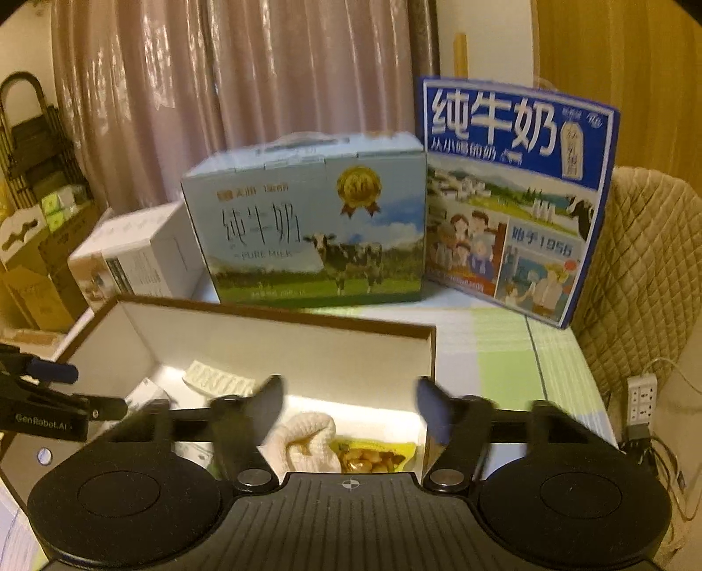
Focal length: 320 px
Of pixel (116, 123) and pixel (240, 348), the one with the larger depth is pixel (116, 123).
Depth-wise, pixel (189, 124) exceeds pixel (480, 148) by 83 centimeters.
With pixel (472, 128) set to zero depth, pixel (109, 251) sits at 6 centimeters.
